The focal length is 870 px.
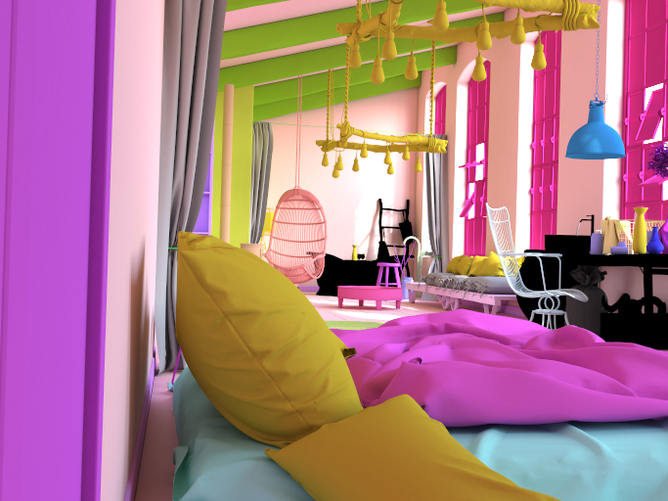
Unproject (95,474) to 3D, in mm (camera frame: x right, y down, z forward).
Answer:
(-354, 331, 1285)

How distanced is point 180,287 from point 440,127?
13.5m

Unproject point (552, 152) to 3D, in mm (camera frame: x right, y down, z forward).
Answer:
(2707, -1221, 10802)

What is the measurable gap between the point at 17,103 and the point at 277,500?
182 centimetres

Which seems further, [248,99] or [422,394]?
[248,99]

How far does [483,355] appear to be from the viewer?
324 cm

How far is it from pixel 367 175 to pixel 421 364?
13362 mm

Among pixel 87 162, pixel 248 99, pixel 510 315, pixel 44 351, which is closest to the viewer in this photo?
pixel 44 351

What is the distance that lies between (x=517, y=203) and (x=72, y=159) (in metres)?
10.7

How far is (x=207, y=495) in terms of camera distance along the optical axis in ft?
7.27

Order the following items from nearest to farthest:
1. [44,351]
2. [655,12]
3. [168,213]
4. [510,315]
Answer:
[44,351]
[168,213]
[655,12]
[510,315]

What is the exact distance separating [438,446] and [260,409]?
53 cm

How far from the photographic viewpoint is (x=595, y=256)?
306 inches

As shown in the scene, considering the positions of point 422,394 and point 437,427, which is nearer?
point 437,427

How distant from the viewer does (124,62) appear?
5.64 feet

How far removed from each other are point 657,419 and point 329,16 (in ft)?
24.1

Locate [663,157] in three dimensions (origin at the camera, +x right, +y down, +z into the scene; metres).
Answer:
(2.71, -0.77, 7.18)

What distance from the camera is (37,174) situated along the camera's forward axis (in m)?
0.79

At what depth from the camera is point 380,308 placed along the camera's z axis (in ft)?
37.3

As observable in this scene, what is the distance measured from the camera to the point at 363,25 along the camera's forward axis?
629cm

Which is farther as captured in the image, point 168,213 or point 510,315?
point 510,315

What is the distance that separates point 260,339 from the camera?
92.4 inches

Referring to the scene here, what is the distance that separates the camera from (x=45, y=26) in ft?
2.64
